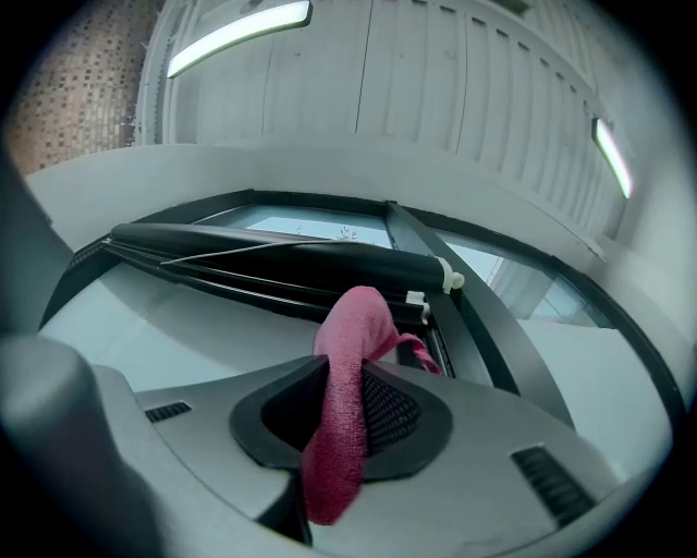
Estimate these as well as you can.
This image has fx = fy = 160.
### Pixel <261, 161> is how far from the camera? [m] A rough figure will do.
I'd say 0.93 metres.

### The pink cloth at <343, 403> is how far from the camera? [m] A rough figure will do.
I'd say 0.08 metres.

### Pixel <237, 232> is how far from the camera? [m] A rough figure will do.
I'd say 0.19 metres.

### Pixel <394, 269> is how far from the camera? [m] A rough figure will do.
I'd say 0.17 metres.

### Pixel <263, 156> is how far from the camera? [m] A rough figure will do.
I'd say 0.91 metres.

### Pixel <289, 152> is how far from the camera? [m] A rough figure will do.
I'd say 0.89 metres.

